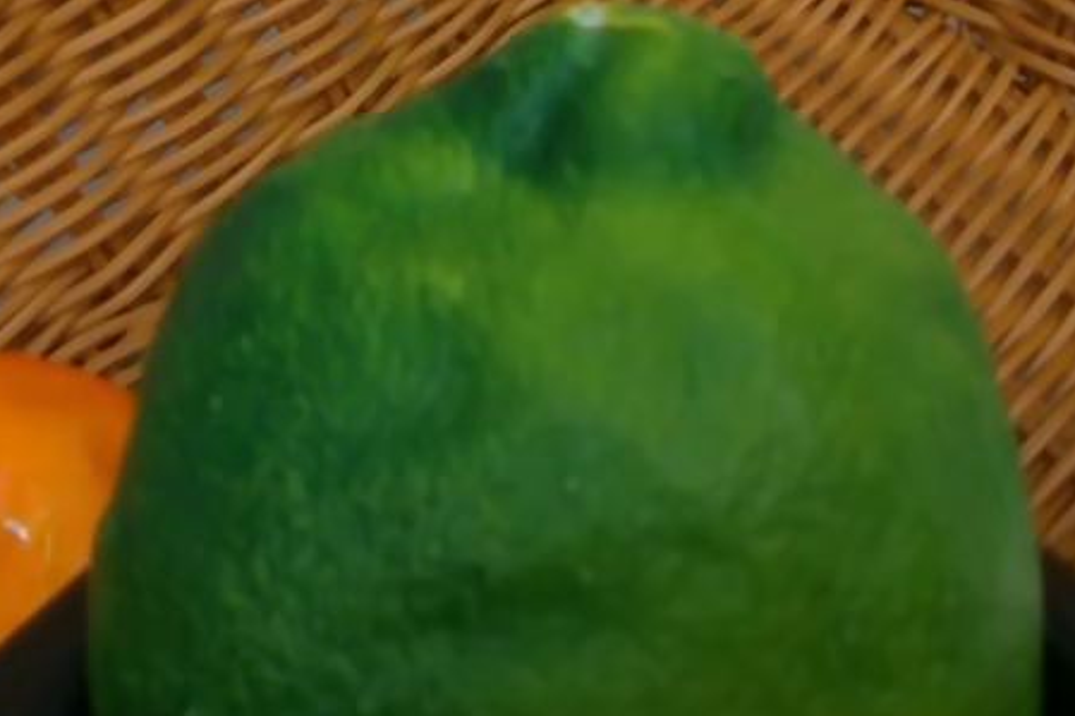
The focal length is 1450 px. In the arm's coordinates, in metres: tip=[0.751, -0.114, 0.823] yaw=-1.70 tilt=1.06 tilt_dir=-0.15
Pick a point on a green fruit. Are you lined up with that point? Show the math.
Green fruit: pixel (571, 446)
Where the gripper would land if lowered straight down: (562, 588)
Gap right in the image: about -0.003 m
Gap up in the image: about -0.017 m, ignoring height (the point only appears above the landing spot because of the viewpoint)
Image right, in the arm's axes = (cos(yaw), sin(yaw)) = (cos(-1.70), sin(-1.70)) = (-0.129, -0.992)
Image up, in the arm's axes = (-sin(yaw), cos(yaw)) = (0.992, -0.129)
Move = gap right * image right + gap up * image up = -0.003 * (-0.129, -0.992) + (-0.017) * (0.992, -0.129) = (-0.016, 0.005) m
New position = tip + move = (0.751, -0.114) + (-0.016, 0.005) = (0.735, -0.109) m
Distance to move = sqrt((-0.016)^2 + 0.005^2) = 0.017 m
Lined up (within 0.02 m)? 0.017 < 0.02, so yes
